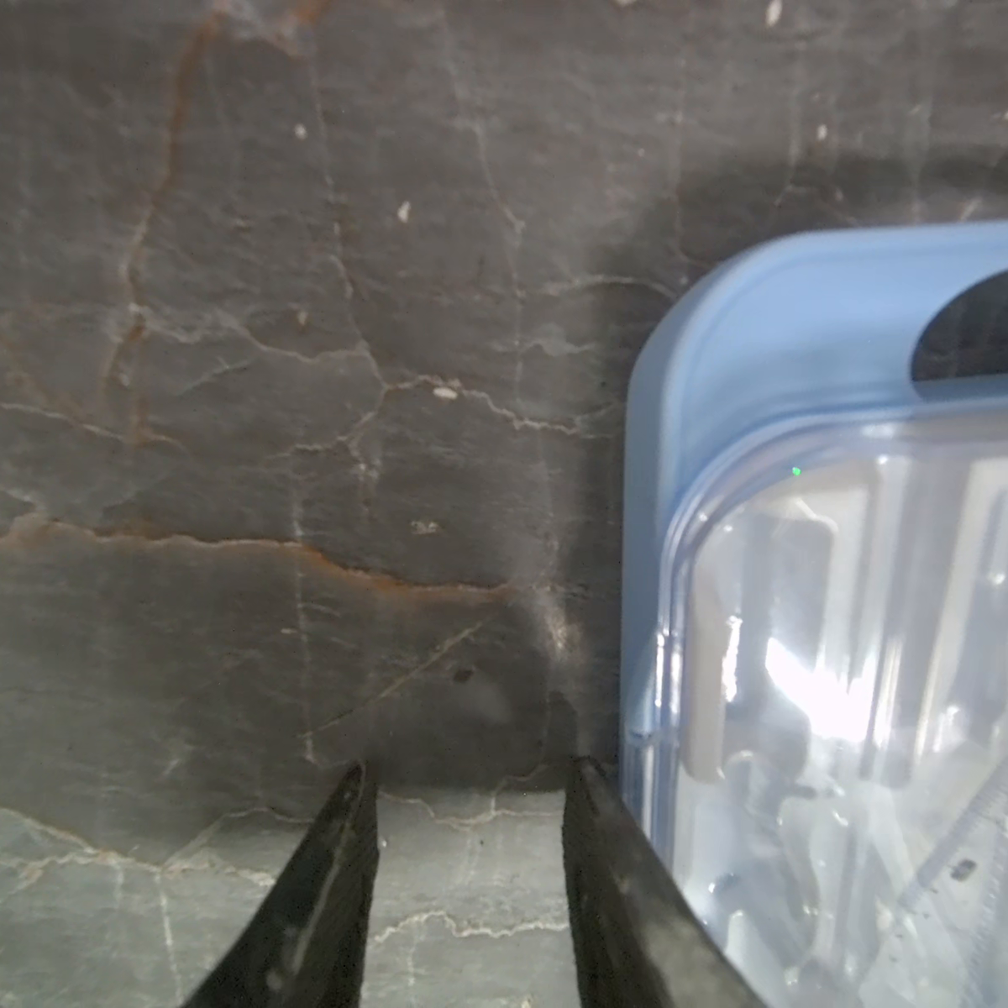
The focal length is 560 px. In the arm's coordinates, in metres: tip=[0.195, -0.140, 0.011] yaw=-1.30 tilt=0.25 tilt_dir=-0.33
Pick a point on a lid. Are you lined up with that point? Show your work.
Lid: at (951, 593)
Spot straight below the gripper: (467, 791)
Error right in the picture ≈ 0.066 m
Error up in the picture ≈ 0.039 m
Picture right, in the arm's axes = (cos(yaw), sin(yaw)) = (cos(-1.30), sin(-1.30)) = (0.267, -0.964)
Picture up, in the arm's axes = (-sin(yaw), cos(yaw)) = (0.964, 0.267)
Move = error right × picture right + error up × picture up = 0.066 × (0.267, -0.964) + 0.039 × (0.964, 0.267) = (0.055, -0.053) m
New position = tip + move = (0.195, -0.140) + (0.055, -0.053) = (0.250, -0.193) m
Distance to move = √(0.055² + (-0.053)²) = 0.076 m
Lined up (within 0.02 m)? 0.076 ≥ 0.02, so no
